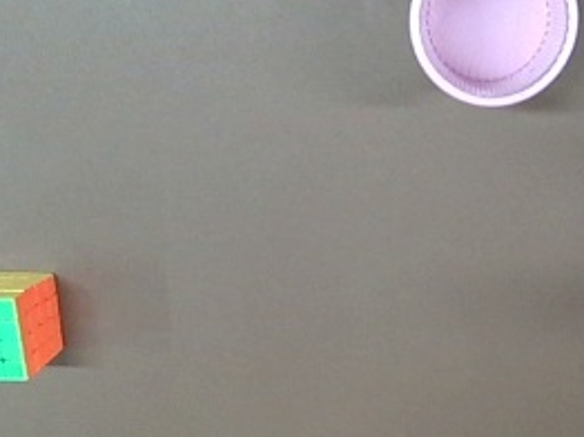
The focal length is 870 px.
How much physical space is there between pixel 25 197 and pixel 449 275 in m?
0.303

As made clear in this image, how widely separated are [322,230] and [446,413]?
16.4cm

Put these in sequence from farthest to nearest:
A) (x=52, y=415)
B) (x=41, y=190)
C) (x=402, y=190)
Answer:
(x=52, y=415) > (x=41, y=190) > (x=402, y=190)

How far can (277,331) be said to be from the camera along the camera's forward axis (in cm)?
63.3

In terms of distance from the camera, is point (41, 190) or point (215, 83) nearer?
point (215, 83)

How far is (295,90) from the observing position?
0.591 m

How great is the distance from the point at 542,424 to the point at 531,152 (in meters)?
0.203

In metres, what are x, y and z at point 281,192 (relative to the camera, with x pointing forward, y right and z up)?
(0.609, -0.005, 0.017)

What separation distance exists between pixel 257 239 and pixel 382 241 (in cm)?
8.8

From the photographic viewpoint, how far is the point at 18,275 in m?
0.654

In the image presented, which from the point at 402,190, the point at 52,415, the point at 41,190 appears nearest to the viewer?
the point at 402,190

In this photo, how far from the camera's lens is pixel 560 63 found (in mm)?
461

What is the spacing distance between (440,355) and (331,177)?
0.150 metres

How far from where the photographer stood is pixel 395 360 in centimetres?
62.1

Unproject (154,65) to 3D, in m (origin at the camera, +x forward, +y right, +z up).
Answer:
(0.605, -0.088, 0.100)

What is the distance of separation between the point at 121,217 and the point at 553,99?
1.017 feet

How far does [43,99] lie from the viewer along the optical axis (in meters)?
0.625

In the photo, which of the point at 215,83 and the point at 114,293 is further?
the point at 114,293

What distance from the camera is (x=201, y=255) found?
0.631 meters

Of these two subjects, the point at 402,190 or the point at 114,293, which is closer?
the point at 402,190

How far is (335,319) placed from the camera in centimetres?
62.3

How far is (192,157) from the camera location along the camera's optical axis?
2.018 feet

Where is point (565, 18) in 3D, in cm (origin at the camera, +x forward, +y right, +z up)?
(47.0, 15.1, 11.0)
